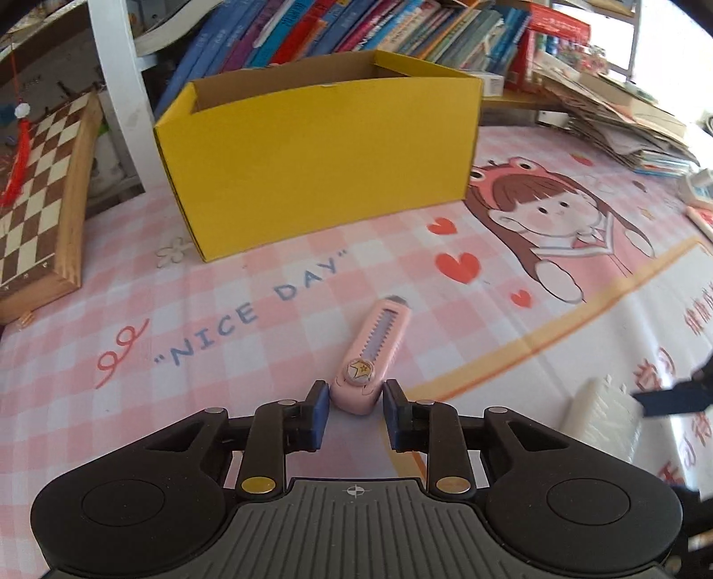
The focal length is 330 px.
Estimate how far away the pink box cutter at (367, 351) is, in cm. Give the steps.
Real span ≈ 2.3 cm
Opposite edges: (350, 343), (391, 364)
Apparent span = sqrt((391 - 350)^2 + (364 - 343)^2) = 46 px
Depth = focal length * real span / apparent span = 330 * 2.3 / 46 = 16.5 cm
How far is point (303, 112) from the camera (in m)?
0.183
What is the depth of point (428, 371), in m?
0.180
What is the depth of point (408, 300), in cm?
21.4
